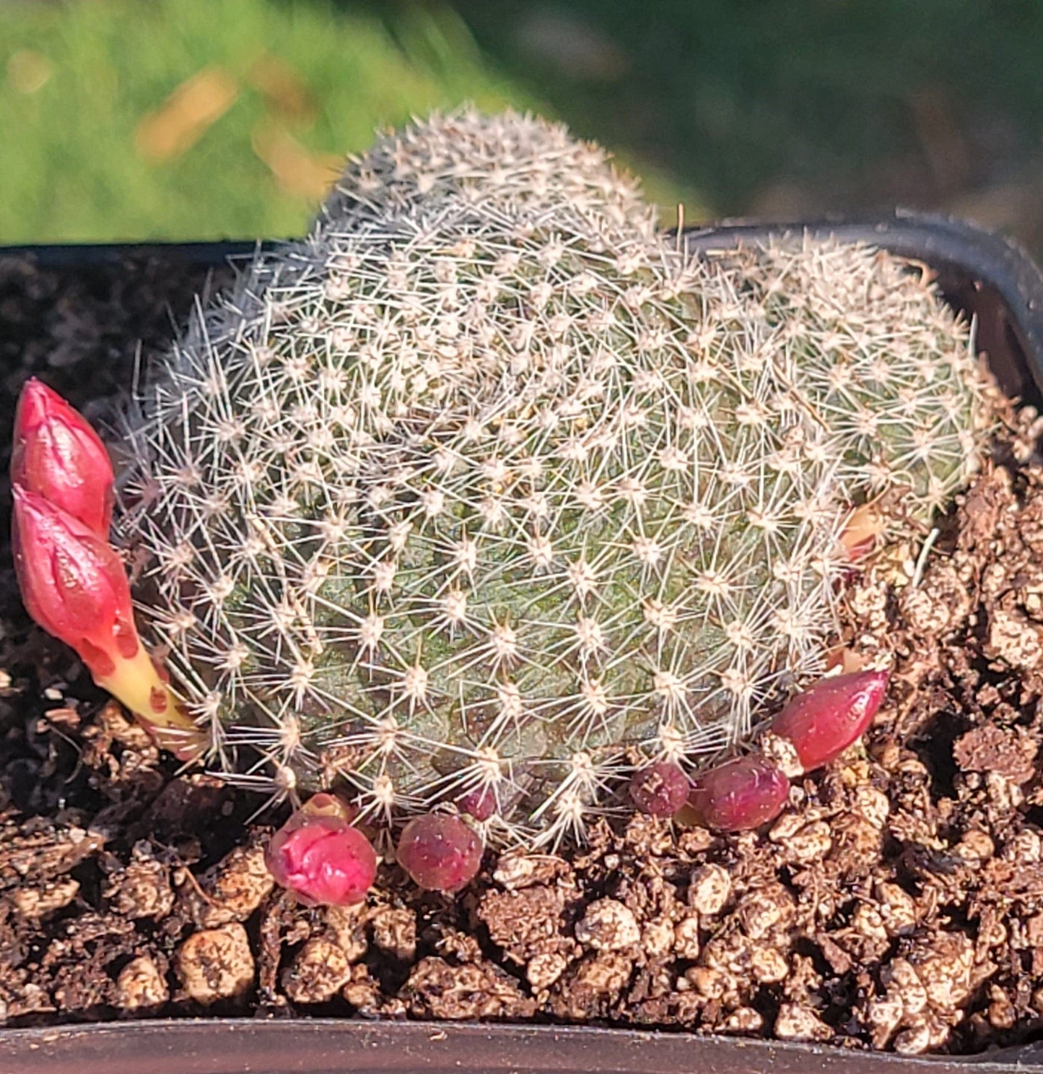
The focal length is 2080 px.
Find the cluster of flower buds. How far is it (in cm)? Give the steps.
Position in the image: (81, 560)
Endpoints: (24, 389), (181, 756)
Span in the image = √((181 − 24)² + (756 − 389)²) = 399 px
True span ≈ 2.9 cm
Distance = focal length × true span ÷ span in the image = 2080 × 2.9 ÷ 399 = 15.1 cm
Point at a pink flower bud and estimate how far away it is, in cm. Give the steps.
Position in the image: (72, 583)
Endpoints: (16, 484), (117, 661)
Span in the image = √((117 − 16)² + (661 − 484)²) = 204 px
True span ≈ 1.4 cm
Distance = focal length × true span ÷ span in the image = 2080 × 1.4 ÷ 204 = 14.3 cm
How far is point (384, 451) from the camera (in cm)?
15.1
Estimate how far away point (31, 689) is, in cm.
17.5
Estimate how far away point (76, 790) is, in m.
0.17
